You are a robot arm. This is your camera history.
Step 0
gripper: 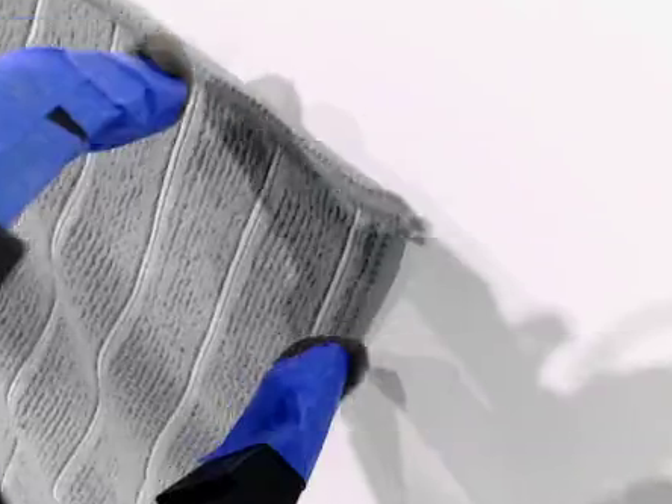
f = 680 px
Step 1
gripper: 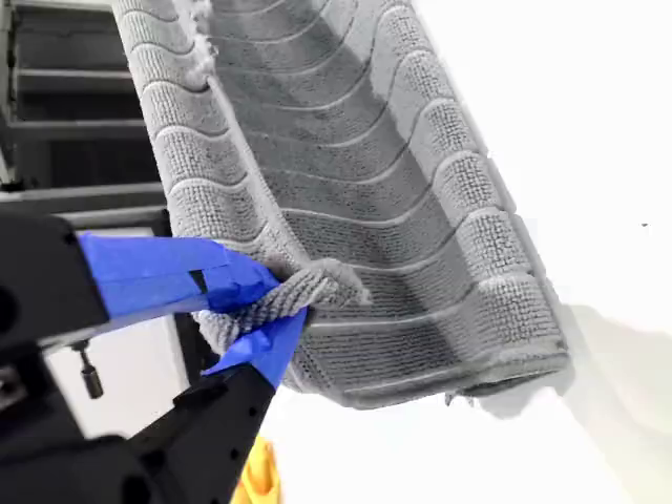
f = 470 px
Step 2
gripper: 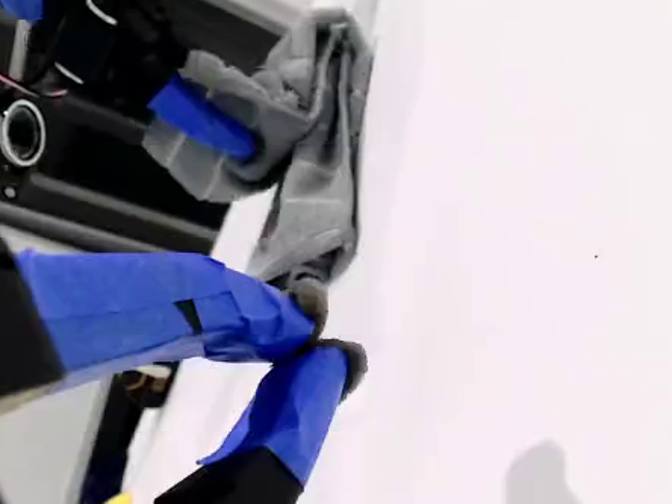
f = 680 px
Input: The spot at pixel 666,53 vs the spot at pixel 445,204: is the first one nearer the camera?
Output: Yes.
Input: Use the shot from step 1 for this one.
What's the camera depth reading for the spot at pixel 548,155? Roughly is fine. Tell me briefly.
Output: The spot at pixel 548,155 sits about 0.16 m away.
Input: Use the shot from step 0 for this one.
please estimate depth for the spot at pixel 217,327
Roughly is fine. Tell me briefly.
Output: Approximately 0.17 m.
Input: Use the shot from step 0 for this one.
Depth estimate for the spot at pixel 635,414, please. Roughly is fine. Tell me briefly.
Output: 0.14 m, roughly.
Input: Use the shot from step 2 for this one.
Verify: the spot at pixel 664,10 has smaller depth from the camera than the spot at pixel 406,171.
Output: Yes.
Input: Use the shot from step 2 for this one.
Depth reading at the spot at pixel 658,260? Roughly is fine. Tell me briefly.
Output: Approximately 0.14 m.
